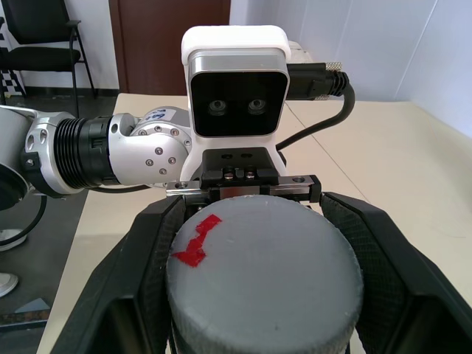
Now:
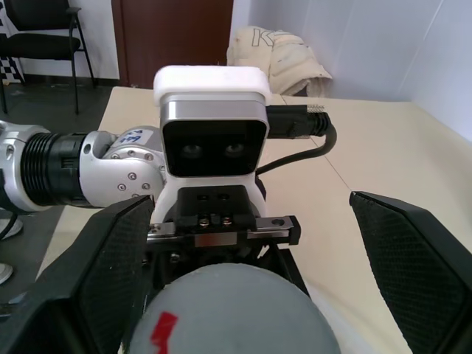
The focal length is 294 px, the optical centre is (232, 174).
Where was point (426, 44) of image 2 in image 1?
[421, 45]
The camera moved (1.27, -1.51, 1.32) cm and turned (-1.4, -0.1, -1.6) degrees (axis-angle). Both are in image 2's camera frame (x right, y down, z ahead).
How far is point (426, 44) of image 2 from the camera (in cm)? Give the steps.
In image 1: (421, 45)
Lens distortion: small
With the camera's turn undone = (421, 45) rotated by (1.4, 0.1, 1.6) degrees = (427, 42)
Shift in y = 42 − 44 = -2 px, too small to triangulate
Estimated depth ≈ 80.7 cm
